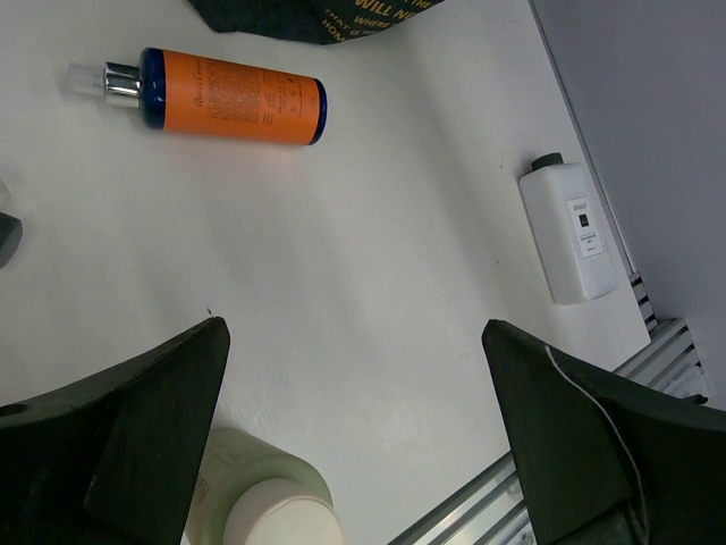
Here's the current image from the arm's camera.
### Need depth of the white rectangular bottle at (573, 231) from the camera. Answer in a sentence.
Relative to the camera, the white rectangular bottle at (573, 231) sits at a depth of 50.5 cm.

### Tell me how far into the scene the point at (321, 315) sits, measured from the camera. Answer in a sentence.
The point at (321, 315) has a depth from the camera of 38.2 cm.

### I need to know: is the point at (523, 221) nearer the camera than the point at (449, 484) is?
no

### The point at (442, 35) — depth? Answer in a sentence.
The point at (442, 35) appears at a camera distance of 52.4 cm.

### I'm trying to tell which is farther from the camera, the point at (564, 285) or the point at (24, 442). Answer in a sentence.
Of the pair the point at (564, 285) and the point at (24, 442), the one farther out is the point at (564, 285).

